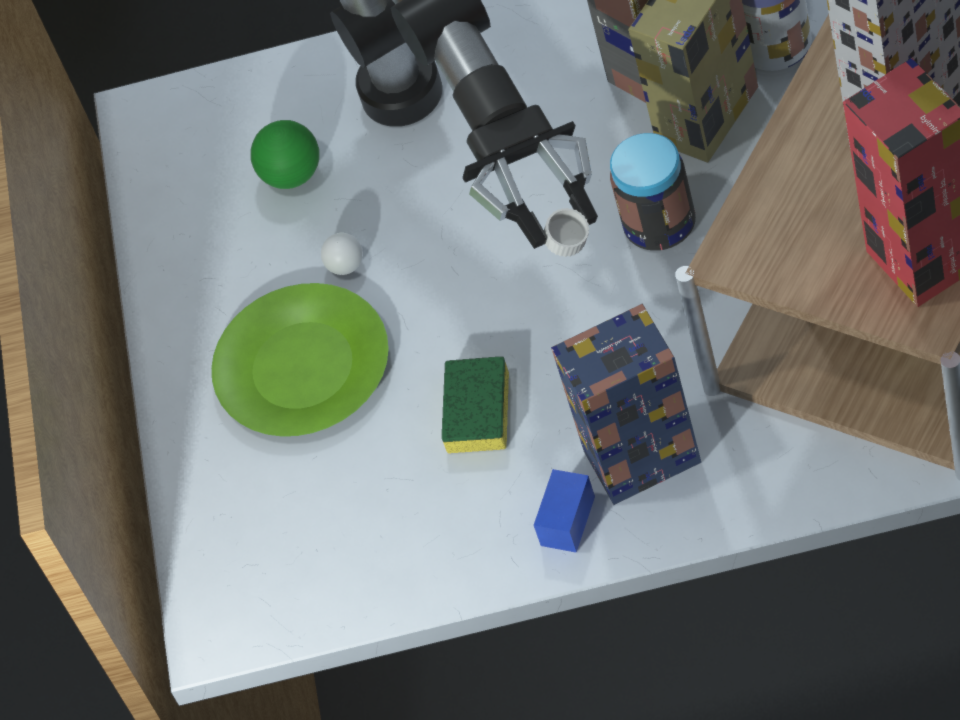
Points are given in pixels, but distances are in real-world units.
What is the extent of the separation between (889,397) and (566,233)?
322mm

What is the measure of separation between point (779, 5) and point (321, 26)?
5.050 feet

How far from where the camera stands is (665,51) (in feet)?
9.577

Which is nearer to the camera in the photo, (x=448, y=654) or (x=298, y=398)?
(x=298, y=398)

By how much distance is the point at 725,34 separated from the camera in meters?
2.968

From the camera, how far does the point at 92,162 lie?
3241mm

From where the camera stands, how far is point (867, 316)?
2.696m

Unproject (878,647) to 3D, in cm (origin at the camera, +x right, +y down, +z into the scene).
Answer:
(46.8, 33.8, 378.1)

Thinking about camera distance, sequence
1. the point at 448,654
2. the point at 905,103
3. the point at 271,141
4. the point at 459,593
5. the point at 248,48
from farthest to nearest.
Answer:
the point at 248,48
the point at 448,654
the point at 271,141
the point at 459,593
the point at 905,103

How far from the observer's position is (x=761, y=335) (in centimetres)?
291.2

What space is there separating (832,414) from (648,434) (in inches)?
6.94

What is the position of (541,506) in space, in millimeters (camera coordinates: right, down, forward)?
(54, 129, 2830)

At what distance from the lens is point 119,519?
2.906m

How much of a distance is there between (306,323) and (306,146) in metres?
0.178

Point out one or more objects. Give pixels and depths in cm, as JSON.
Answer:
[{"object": "box", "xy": [627, 403], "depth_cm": 274.6}]

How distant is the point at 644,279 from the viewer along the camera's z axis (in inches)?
117.54

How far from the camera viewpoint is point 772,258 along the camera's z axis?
2746mm

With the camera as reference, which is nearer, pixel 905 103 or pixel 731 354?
pixel 905 103
